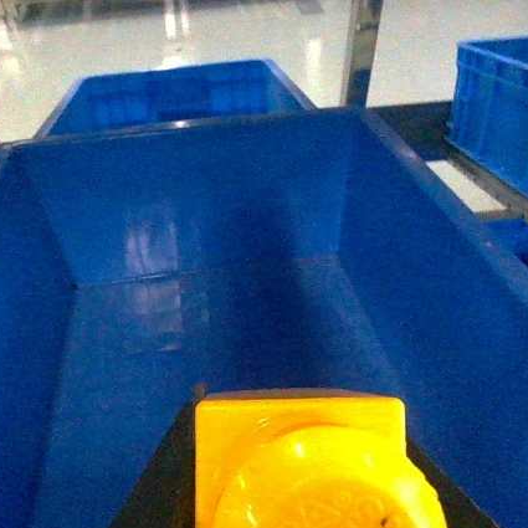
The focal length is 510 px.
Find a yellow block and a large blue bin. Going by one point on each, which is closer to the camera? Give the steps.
Yellow block: pixel (322, 509), depth ≈ 6.1 cm
Large blue bin: pixel (198, 312), depth ≈ 54.0 cm
Comparison: 6.1 < 54.0
Closer to the camera: yellow block
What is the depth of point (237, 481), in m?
0.066
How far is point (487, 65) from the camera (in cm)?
77.6
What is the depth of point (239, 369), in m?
0.482
